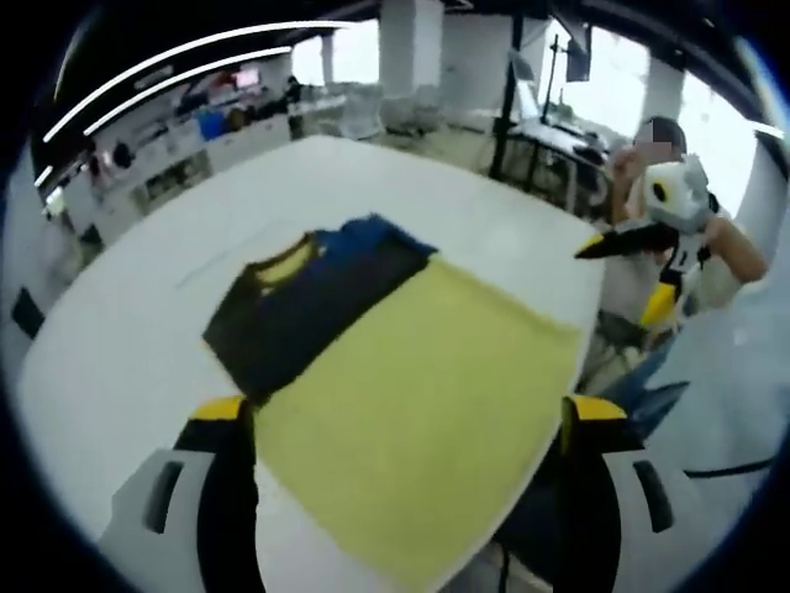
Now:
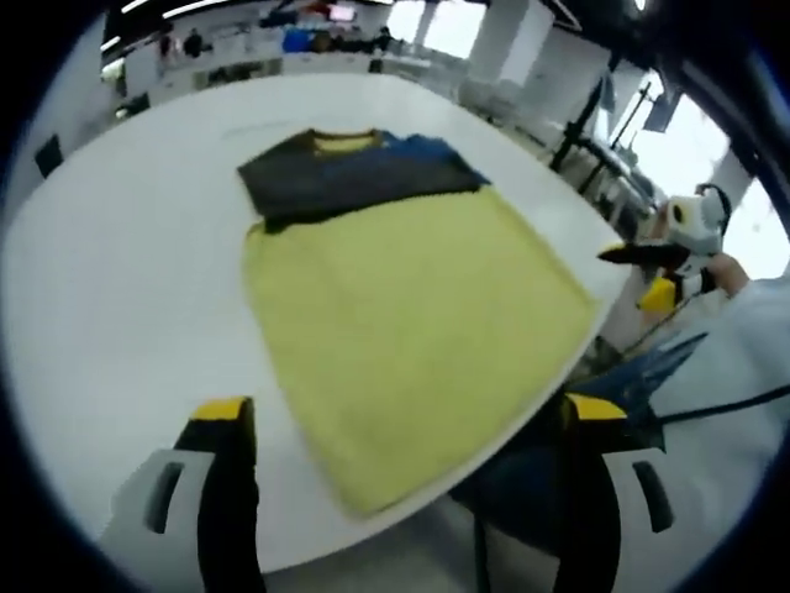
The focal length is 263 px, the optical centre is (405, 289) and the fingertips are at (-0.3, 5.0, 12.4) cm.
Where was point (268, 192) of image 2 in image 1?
[239, 361]
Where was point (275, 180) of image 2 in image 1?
[240, 342]
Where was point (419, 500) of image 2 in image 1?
[457, 566]
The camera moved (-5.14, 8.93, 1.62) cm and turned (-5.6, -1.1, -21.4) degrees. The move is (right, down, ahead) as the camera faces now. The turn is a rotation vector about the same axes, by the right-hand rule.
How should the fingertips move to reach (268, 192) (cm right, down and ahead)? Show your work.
Match in image 1: (239, 361)
Lens distortion: too large to triangulate
Estimated depth ≈ 24.4 cm
Right of the camera ≈ -15.0 cm
Down from the camera ≈ -10.6 cm
From the fingertips = (right, down, depth) − fingertips = (-15.0, -10.6, 24.4) − (-0.3, 5.0, 12.4) = (-14.7, -15.6, 12.0) cm
Would the fingertips close on that exact spot? no
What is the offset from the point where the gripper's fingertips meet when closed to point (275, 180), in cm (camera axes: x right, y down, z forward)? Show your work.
Match in image 1: (240, 342)
Lens distortion: too large to triangulate
Estimated depth ≈ 25.9 cm
Right of the camera ≈ -15.0 cm
Down from the camera ≈ -12.6 cm
From the fingertips = (right, down, depth) − fingertips = (-15.0, -12.6, 25.9) − (-0.3, 5.0, 12.4) = (-14.7, -17.6, 13.5) cm
Would the fingertips close on that exact spot? no
